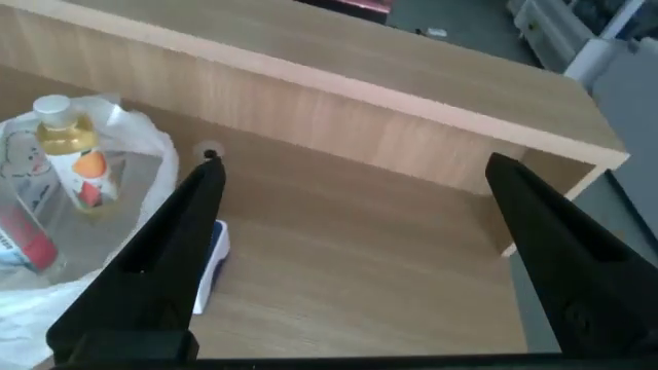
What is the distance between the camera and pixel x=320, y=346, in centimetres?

42.0

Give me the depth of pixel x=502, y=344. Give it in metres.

0.470

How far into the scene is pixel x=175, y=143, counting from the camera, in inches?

23.4

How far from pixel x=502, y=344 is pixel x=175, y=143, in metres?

0.622

